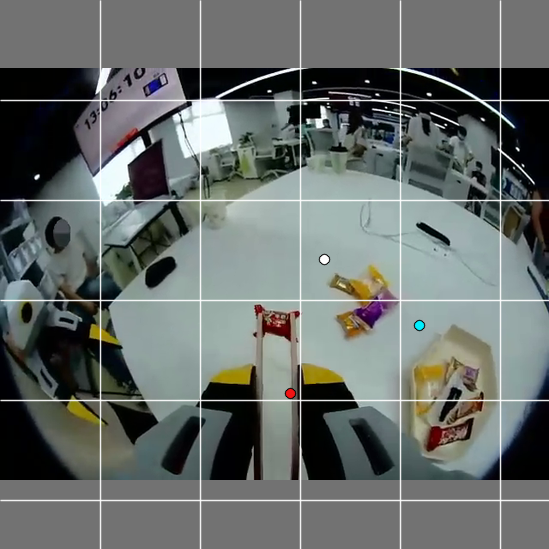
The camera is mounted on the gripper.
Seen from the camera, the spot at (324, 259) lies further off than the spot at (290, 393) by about 15.3 cm.
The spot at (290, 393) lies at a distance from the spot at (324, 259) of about 25.2 cm.
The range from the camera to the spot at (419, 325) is 22.1 cm.
